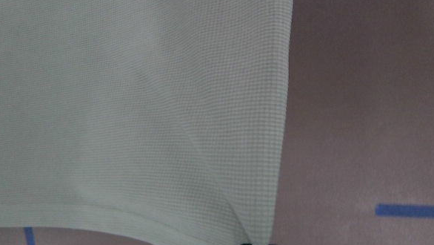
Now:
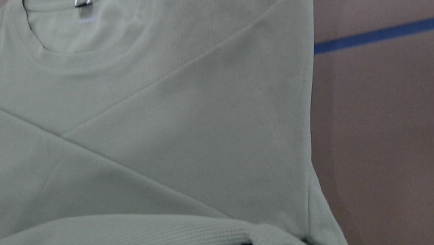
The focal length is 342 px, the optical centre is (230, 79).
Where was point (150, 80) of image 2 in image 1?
out of view
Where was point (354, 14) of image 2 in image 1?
out of view
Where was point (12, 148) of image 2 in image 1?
out of view
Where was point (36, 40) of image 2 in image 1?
out of view
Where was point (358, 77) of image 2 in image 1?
out of view
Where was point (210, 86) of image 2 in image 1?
out of view
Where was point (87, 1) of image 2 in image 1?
out of view
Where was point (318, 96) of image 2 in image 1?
out of view
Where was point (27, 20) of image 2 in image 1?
out of view
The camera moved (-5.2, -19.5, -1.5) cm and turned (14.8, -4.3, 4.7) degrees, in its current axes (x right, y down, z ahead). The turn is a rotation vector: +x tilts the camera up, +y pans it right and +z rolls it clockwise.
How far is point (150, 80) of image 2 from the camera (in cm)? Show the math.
Same point in image 1: out of view, so can't triangulate
Estimated depth ≈ 34.9 cm
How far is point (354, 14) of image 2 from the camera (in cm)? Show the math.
Same point in image 1: out of view, so can't triangulate
Estimated depth ≈ 30.2 cm
